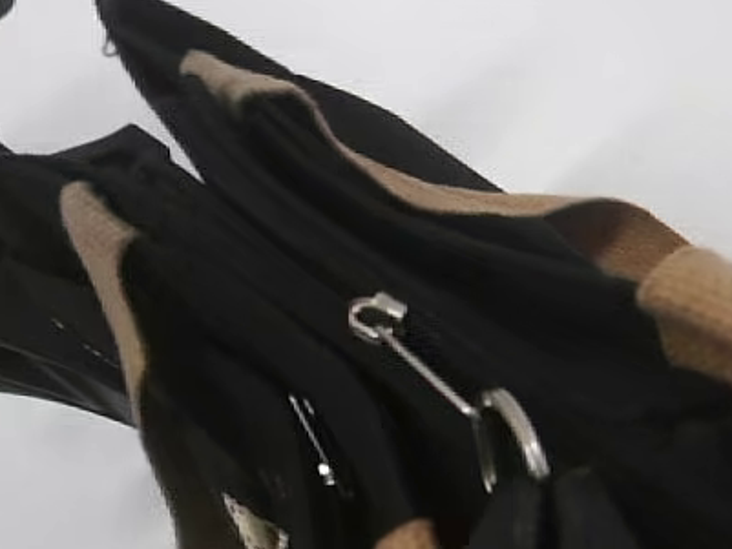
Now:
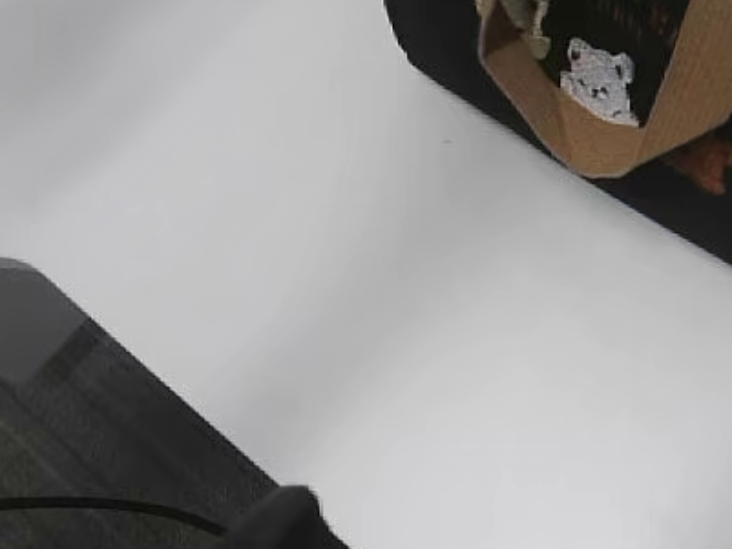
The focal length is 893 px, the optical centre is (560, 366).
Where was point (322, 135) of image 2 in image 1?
out of view
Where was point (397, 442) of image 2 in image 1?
out of view
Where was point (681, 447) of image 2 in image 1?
out of view
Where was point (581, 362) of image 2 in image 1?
out of view
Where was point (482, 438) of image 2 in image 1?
out of view
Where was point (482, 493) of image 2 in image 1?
out of view
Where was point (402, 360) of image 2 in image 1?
out of view
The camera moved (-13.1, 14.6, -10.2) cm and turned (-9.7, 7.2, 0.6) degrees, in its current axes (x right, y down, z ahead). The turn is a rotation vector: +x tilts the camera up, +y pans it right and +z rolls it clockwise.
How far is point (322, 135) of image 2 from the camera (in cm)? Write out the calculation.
In image 1: out of view, so can't triangulate
Depth by eye ≈ 45.5 cm
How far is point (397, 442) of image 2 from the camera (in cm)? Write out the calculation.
In image 1: out of view, so can't triangulate
Depth by eye ≈ 40.2 cm
